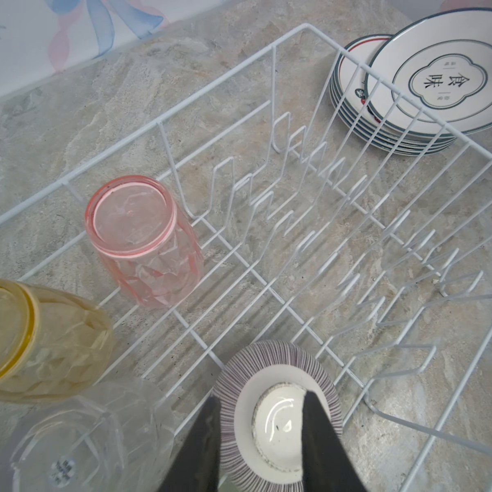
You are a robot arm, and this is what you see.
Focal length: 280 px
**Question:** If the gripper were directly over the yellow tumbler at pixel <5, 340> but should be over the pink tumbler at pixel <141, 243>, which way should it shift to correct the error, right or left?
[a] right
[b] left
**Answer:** a

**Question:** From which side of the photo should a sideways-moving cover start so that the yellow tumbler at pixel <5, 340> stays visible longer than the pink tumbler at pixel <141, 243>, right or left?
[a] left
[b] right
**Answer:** b

